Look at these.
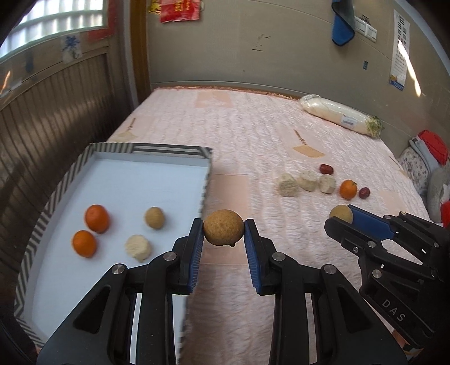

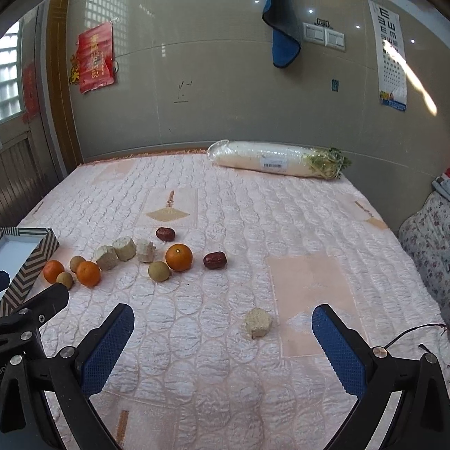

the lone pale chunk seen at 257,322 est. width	3 cm
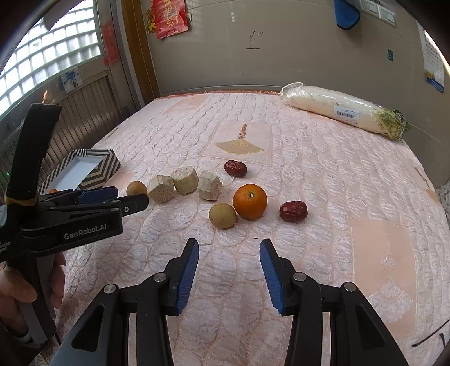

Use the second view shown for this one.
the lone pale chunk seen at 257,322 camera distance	19 cm
